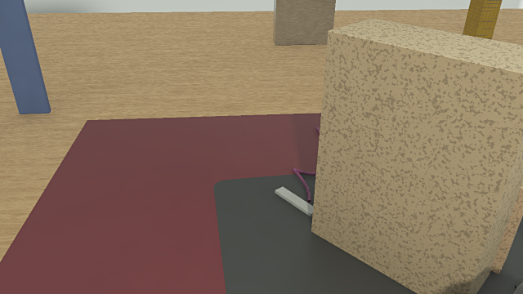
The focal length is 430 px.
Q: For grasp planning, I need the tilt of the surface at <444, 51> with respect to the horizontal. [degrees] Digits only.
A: 1
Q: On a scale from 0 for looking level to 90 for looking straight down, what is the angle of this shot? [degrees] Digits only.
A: 29
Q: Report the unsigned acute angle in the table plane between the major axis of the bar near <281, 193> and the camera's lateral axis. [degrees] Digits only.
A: 50
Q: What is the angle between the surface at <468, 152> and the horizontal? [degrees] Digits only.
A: 90
